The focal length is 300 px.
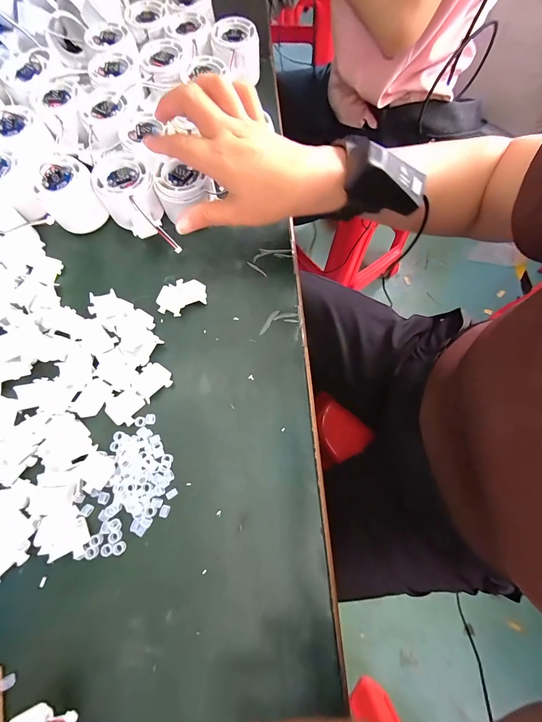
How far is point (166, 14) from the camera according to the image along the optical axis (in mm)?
366

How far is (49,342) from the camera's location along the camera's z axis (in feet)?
0.943

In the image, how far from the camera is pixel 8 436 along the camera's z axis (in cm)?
26.6

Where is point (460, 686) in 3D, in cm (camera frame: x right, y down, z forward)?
(49.0, 83.7, 81.4)

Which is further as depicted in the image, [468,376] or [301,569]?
[468,376]

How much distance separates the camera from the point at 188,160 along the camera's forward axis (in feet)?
0.841

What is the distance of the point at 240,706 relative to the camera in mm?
220

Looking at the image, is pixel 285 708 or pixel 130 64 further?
pixel 130 64

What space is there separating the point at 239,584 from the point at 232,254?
0.305 metres

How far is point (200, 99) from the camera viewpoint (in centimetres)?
23.5

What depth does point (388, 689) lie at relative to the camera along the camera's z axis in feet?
2.683

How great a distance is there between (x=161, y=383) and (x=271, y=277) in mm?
154

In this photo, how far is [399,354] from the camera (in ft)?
1.499

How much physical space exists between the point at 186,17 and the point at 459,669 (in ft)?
4.805

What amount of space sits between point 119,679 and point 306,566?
153mm

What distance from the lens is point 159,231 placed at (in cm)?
30.7

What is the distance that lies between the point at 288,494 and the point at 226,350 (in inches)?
5.53

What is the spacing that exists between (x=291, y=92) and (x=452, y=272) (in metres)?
0.865

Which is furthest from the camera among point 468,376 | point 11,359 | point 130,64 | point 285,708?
point 130,64

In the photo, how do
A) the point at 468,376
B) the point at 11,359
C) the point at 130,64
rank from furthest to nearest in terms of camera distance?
1. the point at 130,64
2. the point at 468,376
3. the point at 11,359

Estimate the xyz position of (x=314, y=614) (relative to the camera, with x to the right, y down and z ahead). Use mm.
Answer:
(33, 192, 239)

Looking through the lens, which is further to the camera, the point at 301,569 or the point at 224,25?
the point at 224,25

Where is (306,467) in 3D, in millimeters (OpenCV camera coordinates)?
(31, 90, 265)
